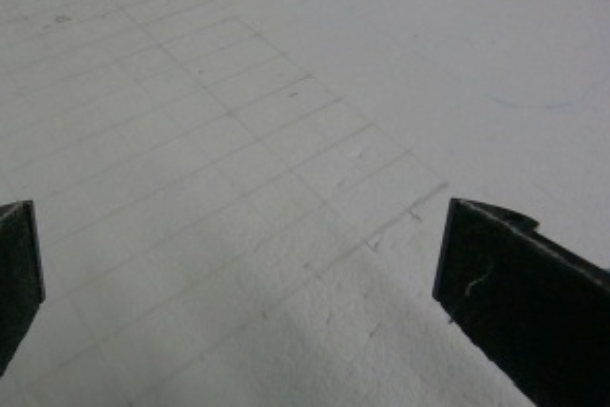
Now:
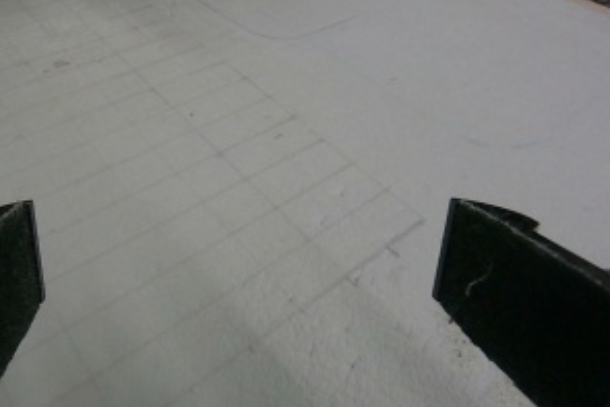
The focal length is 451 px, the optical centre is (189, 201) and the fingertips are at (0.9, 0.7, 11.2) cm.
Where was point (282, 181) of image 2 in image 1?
[297, 142]
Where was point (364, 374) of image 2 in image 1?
[384, 343]
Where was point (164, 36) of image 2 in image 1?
out of view
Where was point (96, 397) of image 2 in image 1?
[101, 364]
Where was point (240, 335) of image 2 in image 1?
[253, 301]
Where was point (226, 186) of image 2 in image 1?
[237, 147]
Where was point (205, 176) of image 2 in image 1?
[215, 136]
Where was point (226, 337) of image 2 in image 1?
[238, 303]
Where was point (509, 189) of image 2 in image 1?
[540, 151]
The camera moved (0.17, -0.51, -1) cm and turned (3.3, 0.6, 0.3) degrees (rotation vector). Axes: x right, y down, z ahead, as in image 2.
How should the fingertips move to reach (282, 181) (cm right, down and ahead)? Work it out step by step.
Match in image 1: (297, 142)
Lens distortion: small
Without the rotation = (297, 142) rotated by (-3.3, -0.6, -0.3) degrees = (291, 168)
Parallax in y = 168 - 181 = -13 px
Pixels from centre = 168 - 201 = -33 px
Depth = (focal length * move down - pixels from centre * move ahead) / parallax = (451 * (-0.51) - (-33) * (-1)) / (-13) = (-230.01 - 33) / (-13) = -263.01 / (-13) = 20.2 cm
Right of the camera = (x - centre x) * depth / focal length = (282 - 189) * 20.2 / 451 = 4.2 cm
Down from the camera = (y - centre y) * depth / focal length = (181 - 201) * 20.2 / 451 = -0.9 cm
Offset = (right, down, depth) - fingertips = (4.2, -0.9, 20.2) - (0.9, 0.7, 11.2) = (3.3, -1.6, 9.0) cm
Between the fingers? no
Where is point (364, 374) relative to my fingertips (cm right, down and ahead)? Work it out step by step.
Match in image 1: (384, 343)
Lens distortion: small
Without the rotation = (384, 343) rotated by (-3.3, -0.6, -0.3) degrees = (383, 370)
Parallax in x = 383 - 364 = 19 px
Pixels from centre = 383 - 189 = 194 px
Depth = (focal length * move right - pixels from centre * move ahead) / parallax = (451 * 0.17 - 194 * (-1)) / 19 = (76.67 - (-194)) / 19 = 270.67 / 19 = 14.2 cm
Right of the camera = (x - centre x) * depth / focal length = (364 - 189) * 14.2 / 451 = 5.5 cm
Down from the camera = (y - centre y) * depth / focal length = (374 - 201) * 14.2 / 451 = 5.4 cm
Offset = (right, down, depth) - fingertips = (5.5, 5.4, 14.2) - (0.9, 0.7, 11.2) = (4.6, 4.7, 3.0) cm
Between the fingers? no
